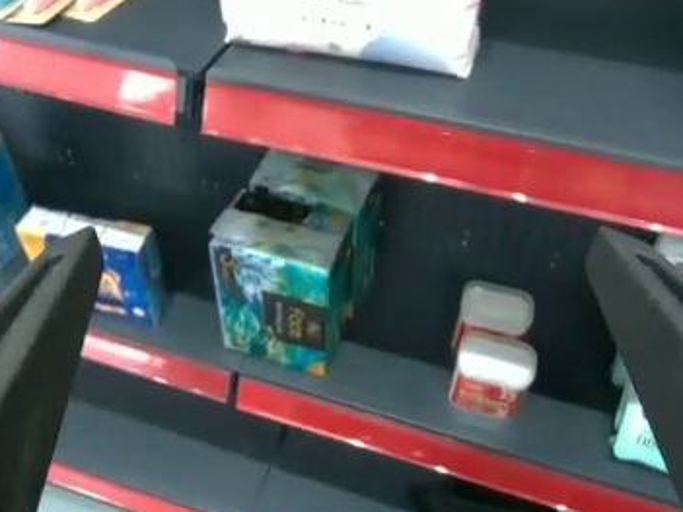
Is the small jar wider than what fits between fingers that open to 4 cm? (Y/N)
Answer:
Y
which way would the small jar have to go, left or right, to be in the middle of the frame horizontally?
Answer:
left
